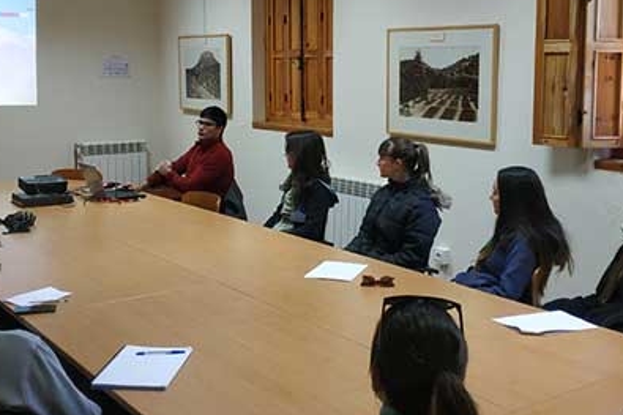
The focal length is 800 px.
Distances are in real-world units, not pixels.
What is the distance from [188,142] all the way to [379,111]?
108 inches

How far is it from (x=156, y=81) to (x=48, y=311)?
225 inches

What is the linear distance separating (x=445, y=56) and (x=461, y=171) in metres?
0.73

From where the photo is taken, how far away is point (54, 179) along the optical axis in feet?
16.8

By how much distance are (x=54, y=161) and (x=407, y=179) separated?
477 centimetres

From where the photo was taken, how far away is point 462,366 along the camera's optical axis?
1.20 meters

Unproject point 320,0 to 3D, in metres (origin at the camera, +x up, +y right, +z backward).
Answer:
(1.64, 0.08, -6.28)

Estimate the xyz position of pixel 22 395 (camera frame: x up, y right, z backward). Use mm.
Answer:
(-385, -595, -1692)

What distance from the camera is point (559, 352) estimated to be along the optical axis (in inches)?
91.3

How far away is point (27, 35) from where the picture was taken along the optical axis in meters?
7.34

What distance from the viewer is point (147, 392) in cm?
205

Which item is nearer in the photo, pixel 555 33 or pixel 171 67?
pixel 555 33

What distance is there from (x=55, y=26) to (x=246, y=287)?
5.33m

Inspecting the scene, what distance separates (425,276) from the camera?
3.20 meters

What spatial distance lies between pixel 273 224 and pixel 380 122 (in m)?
1.28

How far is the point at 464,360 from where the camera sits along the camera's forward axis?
1207 mm

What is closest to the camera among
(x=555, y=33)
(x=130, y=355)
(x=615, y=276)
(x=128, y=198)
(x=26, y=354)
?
(x=26, y=354)

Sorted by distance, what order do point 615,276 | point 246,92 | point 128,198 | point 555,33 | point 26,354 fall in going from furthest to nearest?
point 246,92 > point 128,198 > point 555,33 > point 615,276 > point 26,354

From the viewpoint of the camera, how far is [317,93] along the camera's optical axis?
6.49 m

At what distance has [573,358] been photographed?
227 cm

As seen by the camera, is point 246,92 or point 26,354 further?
point 246,92

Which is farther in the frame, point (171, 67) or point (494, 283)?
point (171, 67)

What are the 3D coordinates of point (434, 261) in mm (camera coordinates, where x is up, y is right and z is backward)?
(-344, 799, -5217)
